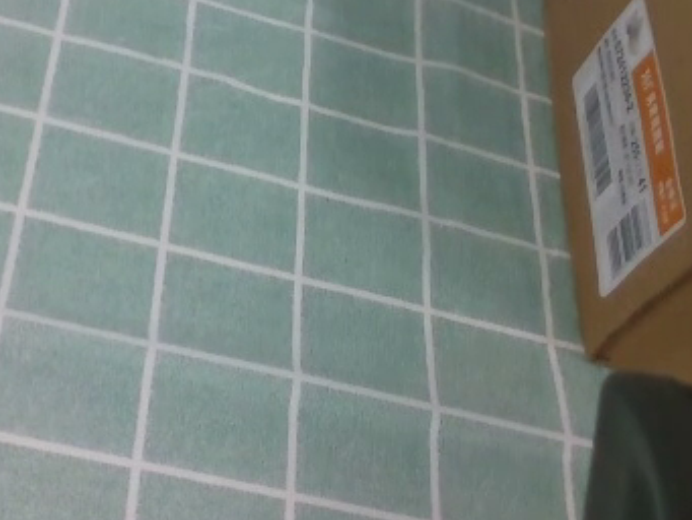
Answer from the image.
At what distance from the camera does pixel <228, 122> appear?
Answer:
433 millimetres.
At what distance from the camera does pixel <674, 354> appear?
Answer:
427 millimetres.
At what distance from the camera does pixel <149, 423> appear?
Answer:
357 millimetres.
